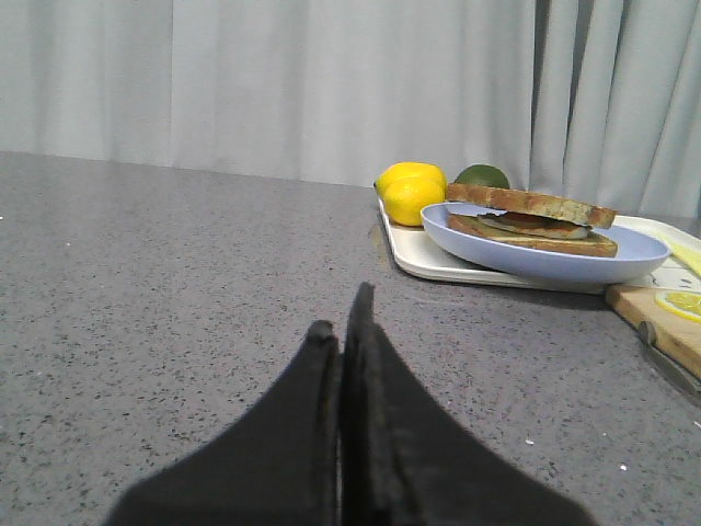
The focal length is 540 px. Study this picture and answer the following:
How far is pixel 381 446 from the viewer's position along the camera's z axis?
0.069 meters

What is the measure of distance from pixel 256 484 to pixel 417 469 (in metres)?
0.018

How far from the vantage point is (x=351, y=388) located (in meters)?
0.097

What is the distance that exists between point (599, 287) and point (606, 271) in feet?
0.132

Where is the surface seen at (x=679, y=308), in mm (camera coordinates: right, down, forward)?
(245, 52, 405)

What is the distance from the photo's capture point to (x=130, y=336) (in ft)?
1.064

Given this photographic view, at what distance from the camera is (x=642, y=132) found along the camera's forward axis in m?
0.787

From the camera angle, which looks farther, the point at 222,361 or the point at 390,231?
the point at 390,231

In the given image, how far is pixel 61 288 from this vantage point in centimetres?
37.6

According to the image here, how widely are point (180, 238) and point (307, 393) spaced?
44.5cm

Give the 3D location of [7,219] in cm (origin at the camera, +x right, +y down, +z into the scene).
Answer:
(-31.6, -1.7, 49.8)

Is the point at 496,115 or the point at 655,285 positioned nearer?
the point at 655,285

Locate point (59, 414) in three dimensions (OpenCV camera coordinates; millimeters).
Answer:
(-136, 82, 252)

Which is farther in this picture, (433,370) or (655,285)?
(655,285)

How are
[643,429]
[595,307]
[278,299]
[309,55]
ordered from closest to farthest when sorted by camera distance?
[643,429]
[278,299]
[595,307]
[309,55]

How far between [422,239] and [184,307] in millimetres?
280

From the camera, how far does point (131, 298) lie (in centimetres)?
37.3

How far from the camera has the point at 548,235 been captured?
19.48 inches

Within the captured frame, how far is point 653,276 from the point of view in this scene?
0.527 metres

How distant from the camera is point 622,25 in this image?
75.2cm

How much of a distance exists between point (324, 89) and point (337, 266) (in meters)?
0.358

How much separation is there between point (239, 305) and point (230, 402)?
11.3 cm

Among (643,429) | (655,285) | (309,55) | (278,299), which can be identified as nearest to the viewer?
(643,429)
